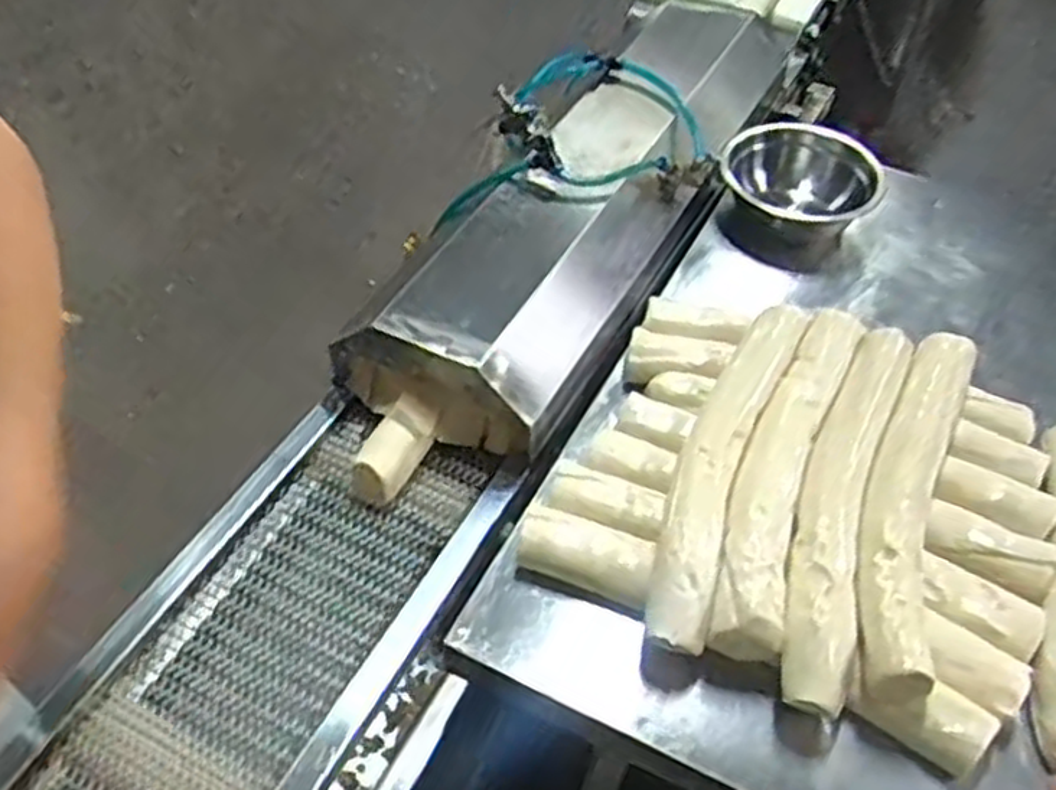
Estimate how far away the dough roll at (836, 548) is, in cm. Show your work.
Endpoints: (875, 328), (801, 709)
Physical span ≈ 30.8 cm
Apparent span = √((875 - 801)² + (709 - 328)²) = 388 px
Focal length ≈ 970 px
Distance from the camera = focal length · physical span / apparent span = 970 · 30.8 / 388 = 77.0 cm
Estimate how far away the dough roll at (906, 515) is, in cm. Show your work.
Endpoints: (931, 333), (883, 702)
Physical span ≈ 29.7 cm
Apparent span = √((931 - 883)² + (702 - 333)²) = 372 px
Distance from the camera = focal length · physical span / apparent span = 970 · 29.7 / 372 = 77.4 cm
